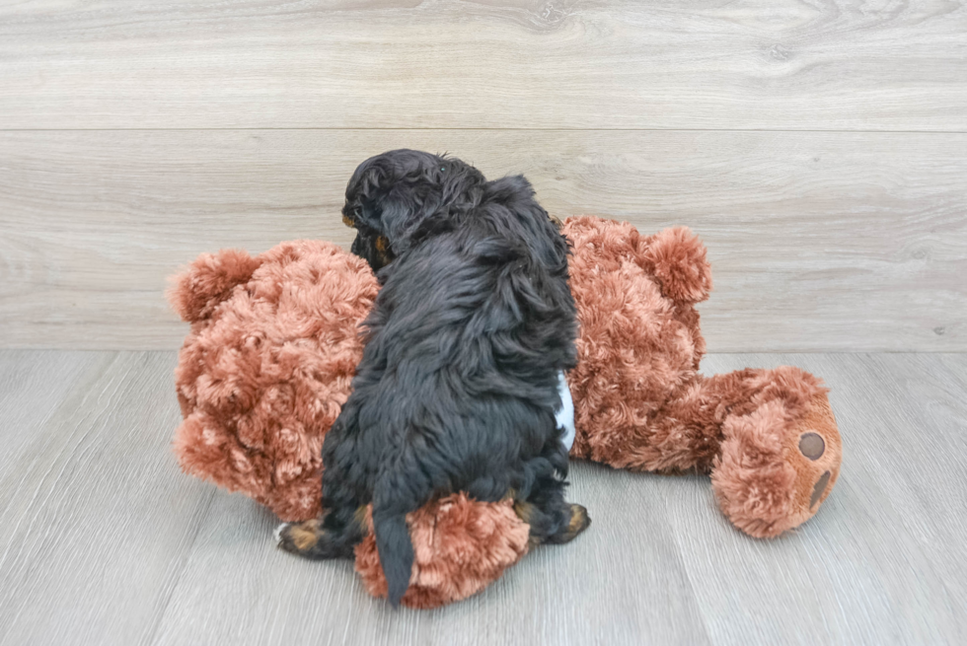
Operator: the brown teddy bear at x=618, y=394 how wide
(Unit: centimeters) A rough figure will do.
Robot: about 25 centimeters
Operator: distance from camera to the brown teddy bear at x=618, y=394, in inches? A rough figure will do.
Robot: about 24 inches
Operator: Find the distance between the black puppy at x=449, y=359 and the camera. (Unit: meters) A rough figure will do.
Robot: about 0.50 meters
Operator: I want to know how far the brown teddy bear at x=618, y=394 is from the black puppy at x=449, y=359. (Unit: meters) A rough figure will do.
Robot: about 0.16 meters
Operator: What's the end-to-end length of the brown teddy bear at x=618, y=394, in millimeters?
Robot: about 434 millimeters
